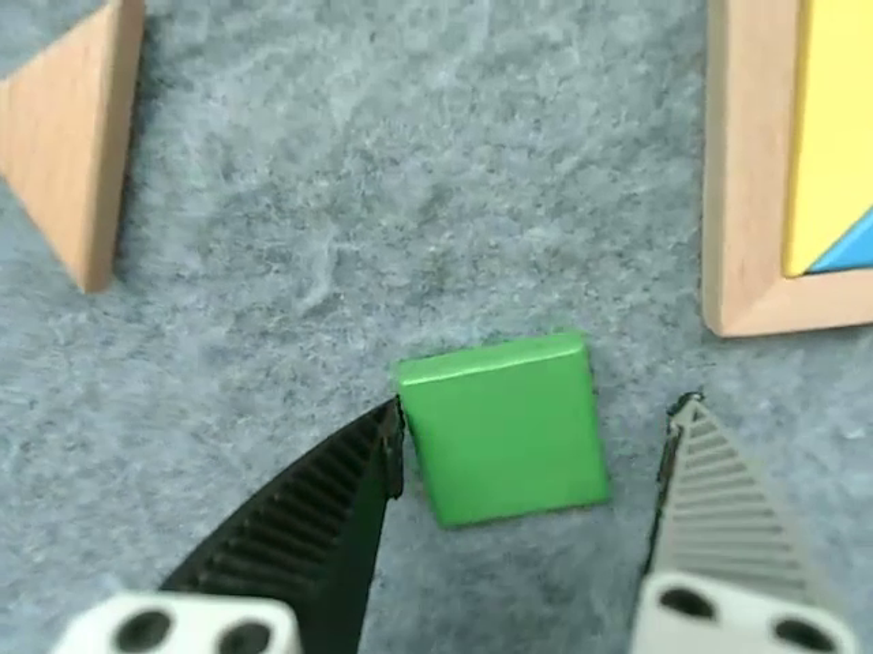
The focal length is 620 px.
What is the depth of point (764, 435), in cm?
12.3
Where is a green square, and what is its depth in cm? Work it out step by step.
Location: (502, 429)
Opposite edges: (415, 444), (596, 415)
Span in the image = √((596 − 415)² + (444 − 415)²) = 183 px
Actual span ≈ 3.4 cm
Distance = focal length × actual span / span in the image = 620 × 3.4 / 183 = 11.5 cm
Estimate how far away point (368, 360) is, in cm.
11.9
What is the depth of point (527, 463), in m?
0.118
